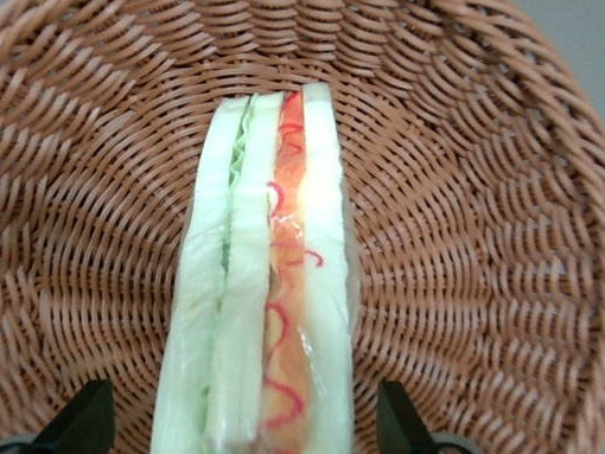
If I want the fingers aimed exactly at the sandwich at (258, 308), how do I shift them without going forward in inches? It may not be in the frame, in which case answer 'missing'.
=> 0.2 right, 1.6 up
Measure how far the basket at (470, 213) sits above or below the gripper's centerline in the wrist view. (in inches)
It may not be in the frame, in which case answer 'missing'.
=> 2.2 up
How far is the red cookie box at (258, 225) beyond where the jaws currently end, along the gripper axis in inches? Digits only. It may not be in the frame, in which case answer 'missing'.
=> missing
